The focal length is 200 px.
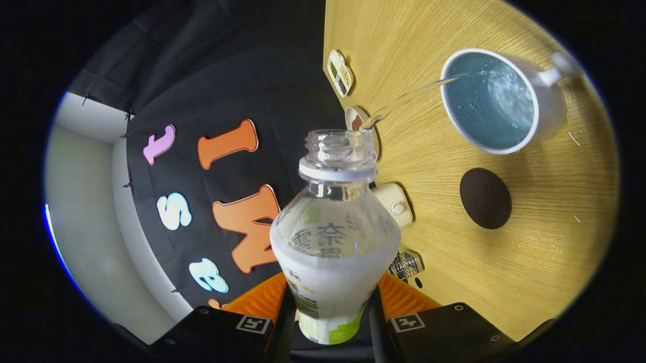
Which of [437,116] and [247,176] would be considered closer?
[437,116]

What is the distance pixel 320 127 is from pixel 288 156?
19.0cm

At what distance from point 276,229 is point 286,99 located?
0.858m

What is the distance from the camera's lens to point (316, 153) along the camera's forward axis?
0.082 meters

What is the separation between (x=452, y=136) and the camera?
0.908 feet

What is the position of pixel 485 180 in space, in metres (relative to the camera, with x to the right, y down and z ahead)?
(0.253, -0.004, 0.234)

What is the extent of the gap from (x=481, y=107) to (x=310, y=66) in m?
0.908

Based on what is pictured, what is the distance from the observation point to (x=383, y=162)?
0.588m

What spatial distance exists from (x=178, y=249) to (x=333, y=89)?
1.195 meters

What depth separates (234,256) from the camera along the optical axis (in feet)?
2.462

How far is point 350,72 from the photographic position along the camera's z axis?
0.512 m

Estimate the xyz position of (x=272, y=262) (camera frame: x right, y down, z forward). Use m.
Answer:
(-0.214, 0.385, 0.746)

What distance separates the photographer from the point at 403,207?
1.478 feet

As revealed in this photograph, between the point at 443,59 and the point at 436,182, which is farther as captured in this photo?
the point at 436,182

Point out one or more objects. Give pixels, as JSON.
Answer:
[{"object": "clear plastic bottle", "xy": [334, 245]}, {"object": "white cup", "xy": [499, 104]}]

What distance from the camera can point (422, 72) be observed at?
259 mm

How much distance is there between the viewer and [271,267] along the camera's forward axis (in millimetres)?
743

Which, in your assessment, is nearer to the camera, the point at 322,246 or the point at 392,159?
the point at 322,246
